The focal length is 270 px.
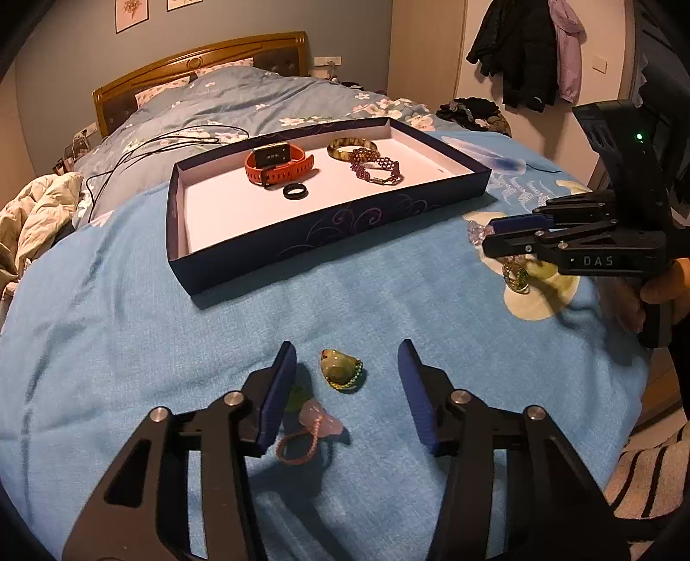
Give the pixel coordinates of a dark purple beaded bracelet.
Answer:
(375, 171)

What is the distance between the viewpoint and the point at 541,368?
12.5 centimetres

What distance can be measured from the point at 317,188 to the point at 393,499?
9.60 inches

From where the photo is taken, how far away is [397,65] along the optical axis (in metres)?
1.87

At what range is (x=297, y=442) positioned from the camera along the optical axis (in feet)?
0.34

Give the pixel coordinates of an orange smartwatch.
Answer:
(278, 166)

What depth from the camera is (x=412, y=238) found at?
0.20 m

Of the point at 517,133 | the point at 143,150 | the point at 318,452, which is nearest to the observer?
the point at 318,452

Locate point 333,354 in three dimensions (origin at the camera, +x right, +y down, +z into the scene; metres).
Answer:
(-0.006, 0.035, 0.122)

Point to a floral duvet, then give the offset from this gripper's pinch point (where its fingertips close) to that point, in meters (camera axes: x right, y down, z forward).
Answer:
[268, 95], offset (-0.365, -0.887, 0.849)

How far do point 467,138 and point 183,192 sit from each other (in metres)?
0.45

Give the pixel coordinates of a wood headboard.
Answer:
[199,65]

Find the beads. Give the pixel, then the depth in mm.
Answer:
(477,229), 210 mm

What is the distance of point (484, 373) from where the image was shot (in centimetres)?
12.6

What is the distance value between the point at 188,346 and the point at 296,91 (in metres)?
1.31

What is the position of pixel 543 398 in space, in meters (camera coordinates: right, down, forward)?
(0.115, 0.069, 0.112)

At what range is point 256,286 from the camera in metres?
0.16

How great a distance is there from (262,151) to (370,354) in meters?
0.24

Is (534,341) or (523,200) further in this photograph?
(523,200)

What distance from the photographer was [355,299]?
0.519ft

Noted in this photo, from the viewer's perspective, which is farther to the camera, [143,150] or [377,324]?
[143,150]

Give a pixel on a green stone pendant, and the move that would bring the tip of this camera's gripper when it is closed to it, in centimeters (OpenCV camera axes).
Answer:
(341, 371), offset (-0.2, 0.8, -1.2)

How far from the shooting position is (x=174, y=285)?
160 mm
